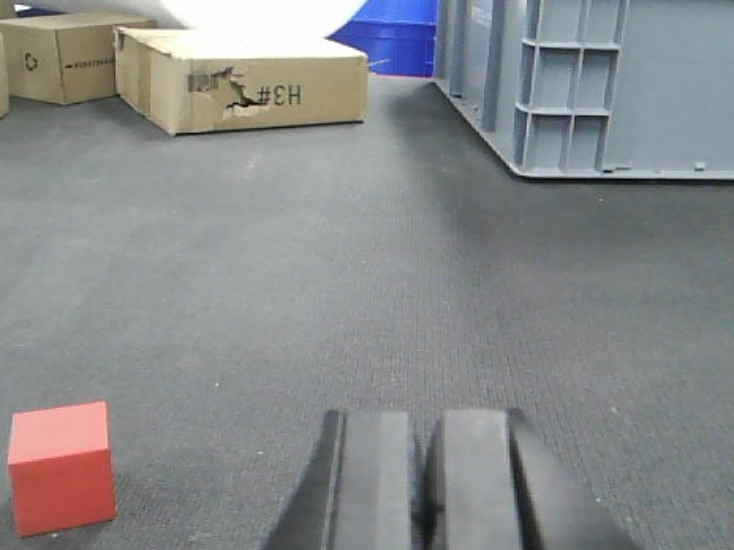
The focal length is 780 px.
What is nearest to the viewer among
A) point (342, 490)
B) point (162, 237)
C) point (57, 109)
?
point (342, 490)

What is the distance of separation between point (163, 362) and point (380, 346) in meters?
0.123

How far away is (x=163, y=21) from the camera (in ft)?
3.557

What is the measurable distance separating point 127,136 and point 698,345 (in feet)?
2.136

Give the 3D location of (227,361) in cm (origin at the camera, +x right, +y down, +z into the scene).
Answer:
(-7.9, 4.9, 45.2)

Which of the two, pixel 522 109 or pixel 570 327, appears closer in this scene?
pixel 570 327

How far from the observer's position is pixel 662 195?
0.738 m

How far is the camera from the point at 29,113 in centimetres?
96.4

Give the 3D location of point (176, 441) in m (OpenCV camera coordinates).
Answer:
(-0.090, 0.079, 0.383)

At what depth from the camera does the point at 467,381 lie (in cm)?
43.5

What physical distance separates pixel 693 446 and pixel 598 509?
1.086 feet

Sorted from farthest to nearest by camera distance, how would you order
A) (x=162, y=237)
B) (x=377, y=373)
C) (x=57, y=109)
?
(x=57, y=109) > (x=162, y=237) > (x=377, y=373)

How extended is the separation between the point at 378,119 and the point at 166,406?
2.178ft

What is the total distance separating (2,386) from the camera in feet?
1.397

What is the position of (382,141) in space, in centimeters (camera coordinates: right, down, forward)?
(1.8, -15.6, 90.6)

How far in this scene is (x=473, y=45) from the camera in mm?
1006

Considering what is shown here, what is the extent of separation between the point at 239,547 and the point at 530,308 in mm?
269

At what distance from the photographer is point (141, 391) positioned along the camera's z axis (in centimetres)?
42.3

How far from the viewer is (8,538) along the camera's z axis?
0.324 metres

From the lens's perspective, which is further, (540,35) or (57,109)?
(57,109)

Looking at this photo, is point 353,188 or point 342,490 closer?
point 342,490

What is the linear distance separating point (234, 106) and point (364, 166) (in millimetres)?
198

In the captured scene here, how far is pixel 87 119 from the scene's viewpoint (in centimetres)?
94.3
